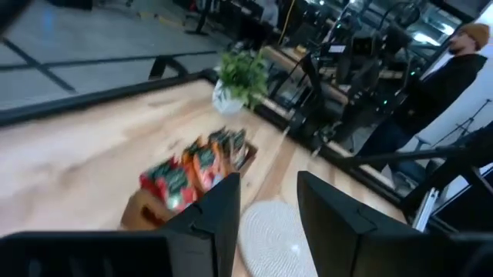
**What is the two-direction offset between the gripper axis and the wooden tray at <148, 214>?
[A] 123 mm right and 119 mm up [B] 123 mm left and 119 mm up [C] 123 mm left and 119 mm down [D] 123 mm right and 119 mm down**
[C] 123 mm left and 119 mm down

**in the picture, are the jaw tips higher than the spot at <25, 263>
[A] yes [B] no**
[A] yes

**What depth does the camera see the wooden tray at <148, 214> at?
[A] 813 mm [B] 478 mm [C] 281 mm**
[C] 281 mm

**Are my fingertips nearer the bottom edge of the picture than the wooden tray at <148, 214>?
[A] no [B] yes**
[A] no

